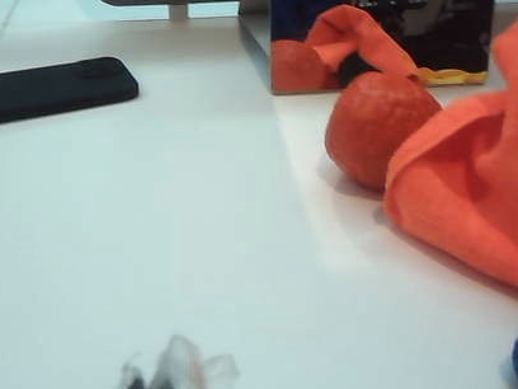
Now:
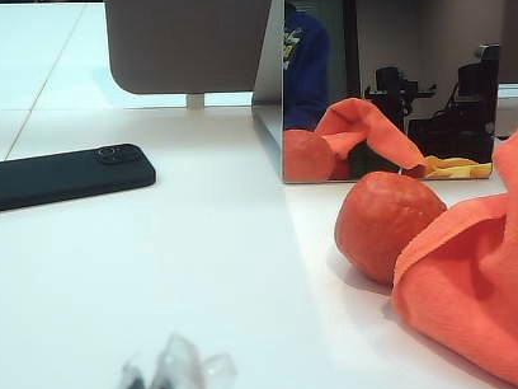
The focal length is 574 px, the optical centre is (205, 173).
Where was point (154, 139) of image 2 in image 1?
[135, 52]
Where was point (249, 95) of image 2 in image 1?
[235, 5]
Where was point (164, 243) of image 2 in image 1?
[148, 156]
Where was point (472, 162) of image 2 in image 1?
[466, 72]
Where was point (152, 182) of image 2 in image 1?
[135, 95]
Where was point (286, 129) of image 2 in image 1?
[274, 39]
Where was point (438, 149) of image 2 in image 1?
[431, 60]
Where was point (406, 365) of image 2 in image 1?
[397, 267]
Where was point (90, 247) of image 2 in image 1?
[72, 161]
